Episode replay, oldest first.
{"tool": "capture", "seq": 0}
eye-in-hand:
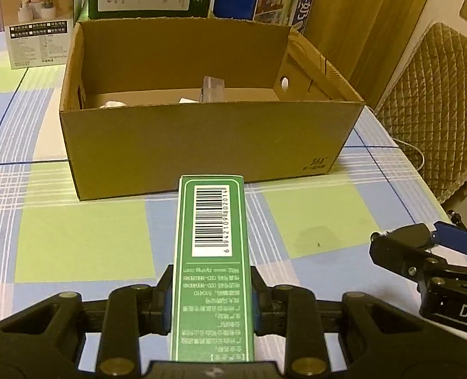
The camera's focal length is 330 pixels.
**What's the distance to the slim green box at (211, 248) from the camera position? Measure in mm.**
126

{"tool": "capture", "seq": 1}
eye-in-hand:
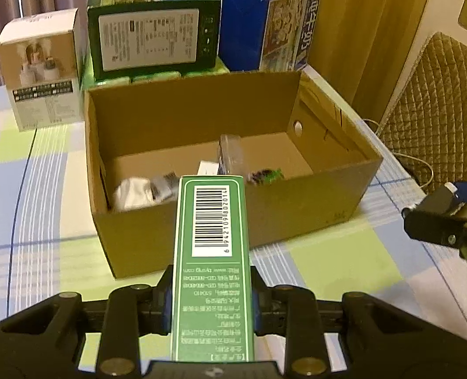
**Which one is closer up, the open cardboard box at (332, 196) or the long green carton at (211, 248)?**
long green carton

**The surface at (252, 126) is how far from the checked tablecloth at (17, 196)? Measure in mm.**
396

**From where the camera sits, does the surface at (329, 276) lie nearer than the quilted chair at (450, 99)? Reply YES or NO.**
YES

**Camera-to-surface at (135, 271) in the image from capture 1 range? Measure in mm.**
355

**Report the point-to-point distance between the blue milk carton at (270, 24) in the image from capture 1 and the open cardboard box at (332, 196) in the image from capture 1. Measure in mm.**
333

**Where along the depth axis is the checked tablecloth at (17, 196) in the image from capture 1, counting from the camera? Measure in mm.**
414

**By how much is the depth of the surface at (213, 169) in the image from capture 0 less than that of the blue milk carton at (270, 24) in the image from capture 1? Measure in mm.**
152

